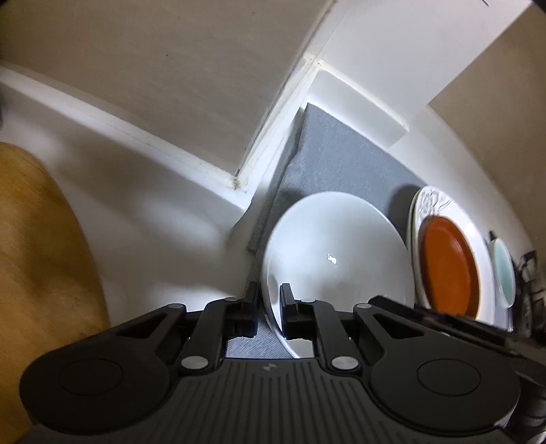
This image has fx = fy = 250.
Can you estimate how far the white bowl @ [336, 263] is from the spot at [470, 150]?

43.1 cm

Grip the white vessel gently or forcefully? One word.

Gently

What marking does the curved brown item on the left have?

It has a wood-like grain across its surface.

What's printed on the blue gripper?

The gripper is black, not blue, and no printing is visible on it.

